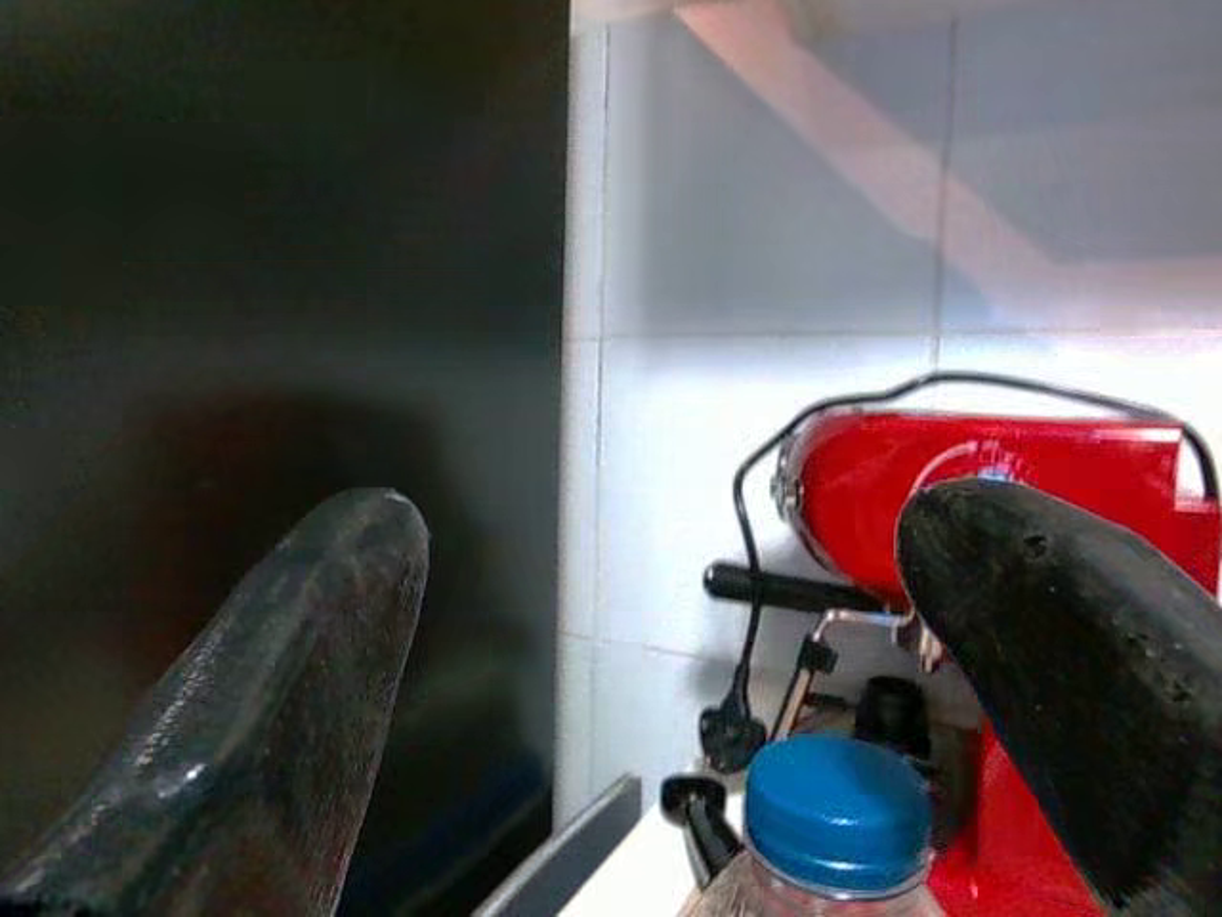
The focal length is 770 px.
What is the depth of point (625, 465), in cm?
72.6
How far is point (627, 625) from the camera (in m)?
0.739
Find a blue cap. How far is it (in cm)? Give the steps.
Position in the image: (837, 807)
Endpoints: (744, 806), (930, 825)
Apparent size = √((930 - 744)² + (825 - 806)²) = 187 px
Real size ≈ 3.0 cm
Distance = focal length × real size / apparent size = 770 × 3.0 / 187 = 12.4 cm
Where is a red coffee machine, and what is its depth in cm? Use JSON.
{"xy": [854, 459], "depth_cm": 41.6}
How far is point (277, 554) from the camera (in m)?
0.075
